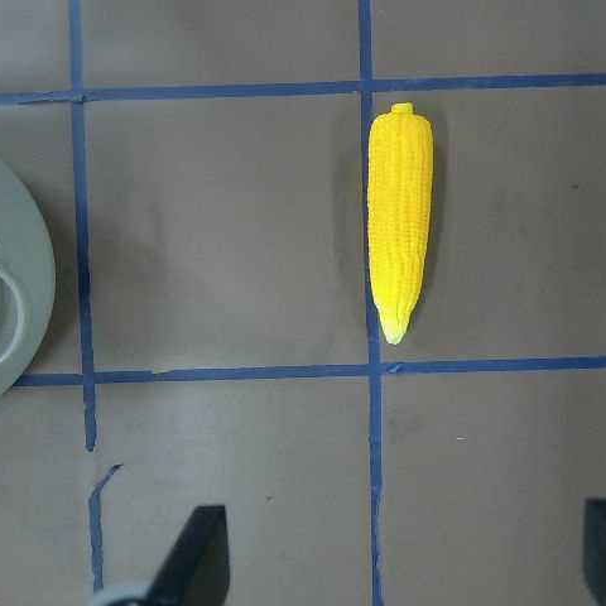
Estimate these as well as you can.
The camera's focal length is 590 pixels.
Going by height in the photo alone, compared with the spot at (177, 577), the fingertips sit higher.
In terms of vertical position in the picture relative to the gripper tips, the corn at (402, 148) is further up.
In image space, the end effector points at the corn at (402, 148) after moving up.
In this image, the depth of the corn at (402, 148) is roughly 44.4 centimetres.
